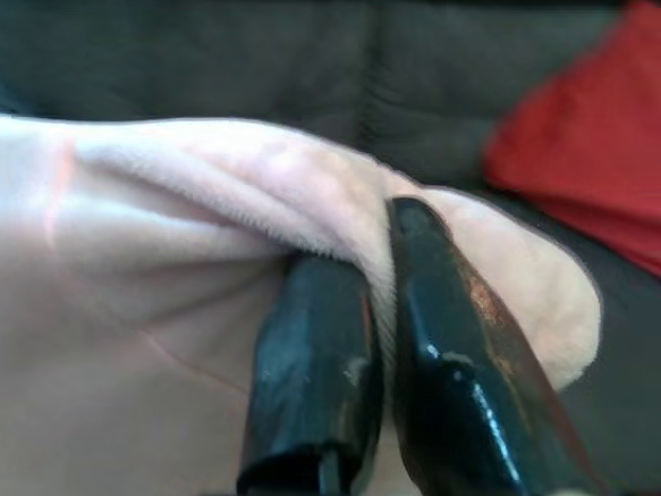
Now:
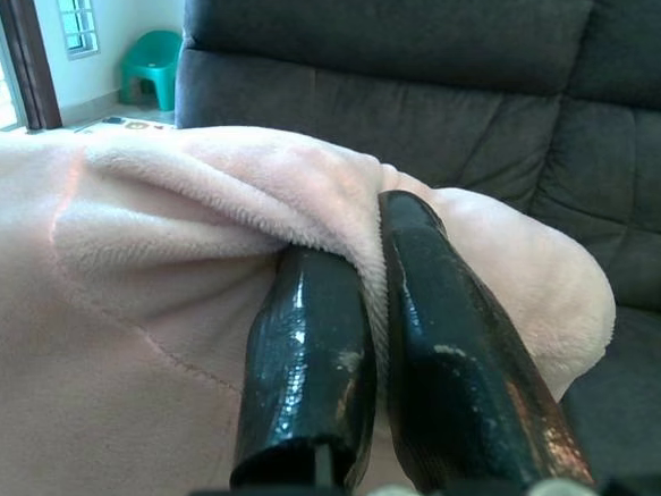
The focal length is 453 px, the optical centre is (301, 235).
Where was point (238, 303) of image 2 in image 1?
moved
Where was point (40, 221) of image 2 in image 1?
moved
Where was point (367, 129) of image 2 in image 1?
[187, 51]
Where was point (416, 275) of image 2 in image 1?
on the gripper
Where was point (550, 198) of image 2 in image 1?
[375, 97]
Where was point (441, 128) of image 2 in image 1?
[263, 41]
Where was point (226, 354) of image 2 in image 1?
moved
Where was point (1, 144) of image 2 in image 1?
moved
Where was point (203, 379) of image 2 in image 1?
moved
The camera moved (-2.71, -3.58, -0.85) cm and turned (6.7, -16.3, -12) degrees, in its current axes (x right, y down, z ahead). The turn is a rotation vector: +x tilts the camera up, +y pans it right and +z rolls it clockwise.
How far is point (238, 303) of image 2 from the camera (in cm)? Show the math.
In image 1: it moved, so can't triangulate
Depth by eye ≈ 8.3 cm
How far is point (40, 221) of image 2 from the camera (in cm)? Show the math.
In image 1: it moved, so can't triangulate
Depth by eye ≈ 8.7 cm
